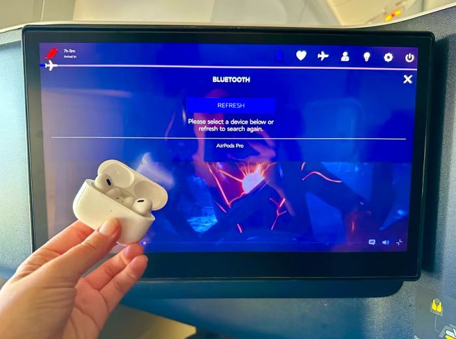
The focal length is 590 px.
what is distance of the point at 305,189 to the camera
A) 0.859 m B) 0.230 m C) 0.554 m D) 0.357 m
C
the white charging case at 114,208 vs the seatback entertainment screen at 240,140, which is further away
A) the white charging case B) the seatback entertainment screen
B
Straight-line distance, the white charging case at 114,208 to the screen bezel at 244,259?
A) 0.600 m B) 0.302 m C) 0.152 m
C
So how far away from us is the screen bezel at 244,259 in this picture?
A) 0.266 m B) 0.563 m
B
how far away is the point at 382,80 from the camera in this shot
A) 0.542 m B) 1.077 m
A
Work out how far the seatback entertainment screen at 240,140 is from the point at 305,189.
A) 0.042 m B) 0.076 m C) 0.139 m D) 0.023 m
B
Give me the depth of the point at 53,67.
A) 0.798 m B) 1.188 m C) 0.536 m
C
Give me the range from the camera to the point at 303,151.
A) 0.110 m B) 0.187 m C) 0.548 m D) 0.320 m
C
